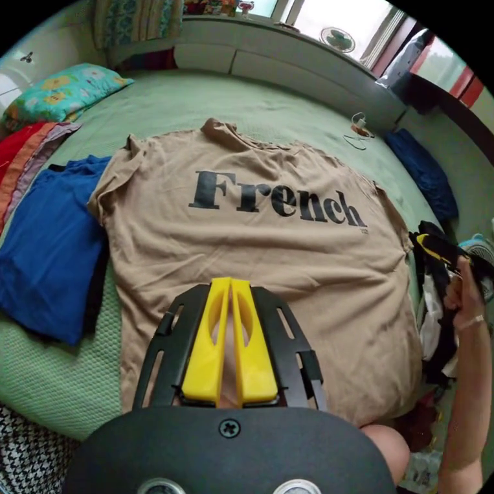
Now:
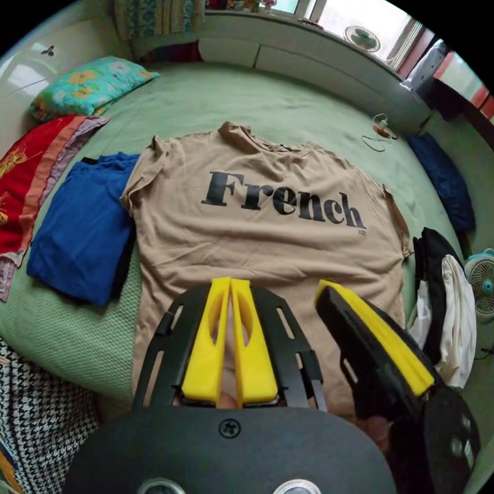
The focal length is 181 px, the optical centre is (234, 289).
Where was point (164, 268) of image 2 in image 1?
[149, 291]
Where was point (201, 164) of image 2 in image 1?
[184, 163]
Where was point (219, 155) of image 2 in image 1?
[204, 153]
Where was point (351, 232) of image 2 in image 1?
[354, 231]
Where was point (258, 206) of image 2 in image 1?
[255, 208]
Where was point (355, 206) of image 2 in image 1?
[352, 204]
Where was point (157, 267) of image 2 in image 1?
[139, 290]
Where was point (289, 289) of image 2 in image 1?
[302, 301]
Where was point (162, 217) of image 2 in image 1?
[141, 225]
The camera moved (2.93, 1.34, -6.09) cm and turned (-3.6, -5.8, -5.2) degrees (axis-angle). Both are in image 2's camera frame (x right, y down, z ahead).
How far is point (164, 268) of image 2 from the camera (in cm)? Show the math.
In image 1: (149, 291)
Lens distortion: small
Corrected for the turn = (149, 291) rotated by (3.6, 5.8, 5.2) degrees = (171, 273)
Disparity in x = 171 - 164 = 7 px, too small to triangulate
Depth by eye ≈ 27.8 cm
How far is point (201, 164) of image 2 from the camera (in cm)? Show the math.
In image 1: (184, 163)
Lens distortion: too large to triangulate
Depth by eye ≈ 33.0 cm
